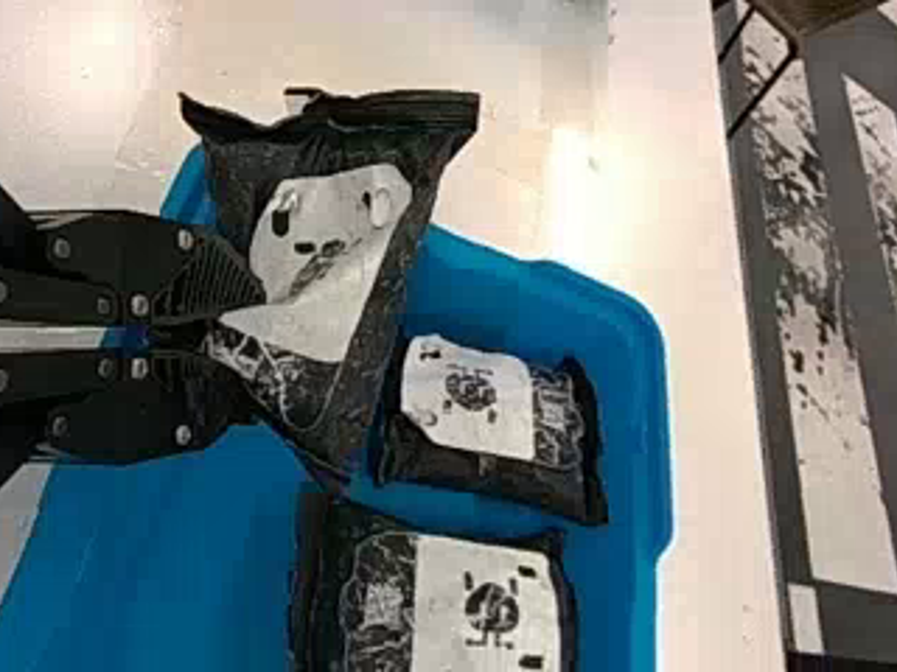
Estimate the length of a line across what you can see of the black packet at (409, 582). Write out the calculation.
Real size ≈ 12.3 cm
Endpoints: (292, 582), (567, 582)
Size in pixels = 567 - 292 = 275 px
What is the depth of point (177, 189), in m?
0.217
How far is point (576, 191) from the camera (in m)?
0.437
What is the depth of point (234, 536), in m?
0.254
